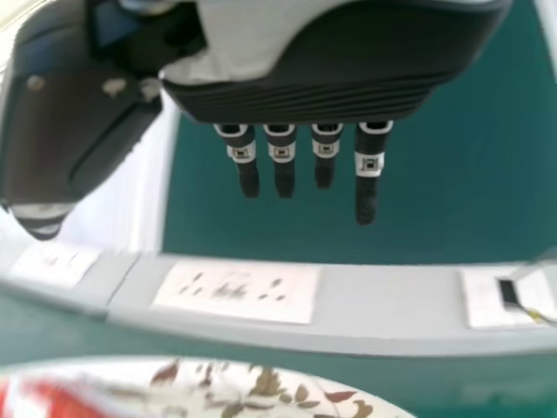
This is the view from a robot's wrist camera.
In this picture, how far from the camera is the spot at (349, 303)? Use a full sentence.
In this image, the depth of the spot at (349, 303) is roughly 14.7 inches.
The spot at (171, 251) vs the spot at (352, 223): is the first one nearer the camera? Answer yes or no.
No
Depth comparison between the spot at (417, 129) and the spot at (406, 343): which is farther? Use a full sentence.
Measured from the camera, the farther of the spot at (417, 129) and the spot at (406, 343) is the spot at (417, 129).
What's the length of the vector from the spot at (417, 129) to the spot at (349, 303)? Use a full sentence.
Measured point to point, the spot at (417, 129) and the spot at (349, 303) are 10.1 inches apart.
distance from camera to the spot at (387, 246)? Use a full sentence.
From where the picture was taken, the spot at (387, 246) is about 16.4 inches away.
Kindly provide the distance between the spot at (302, 184) and the spot at (352, 223). Use a full sentence.
As the crow flies, the spot at (302, 184) to the spot at (352, 223) is 3.6 inches.
How far back from the lens is the spot at (302, 184)? Use a full sentence.
From the lens, the spot at (302, 184) is about 18.1 inches away.
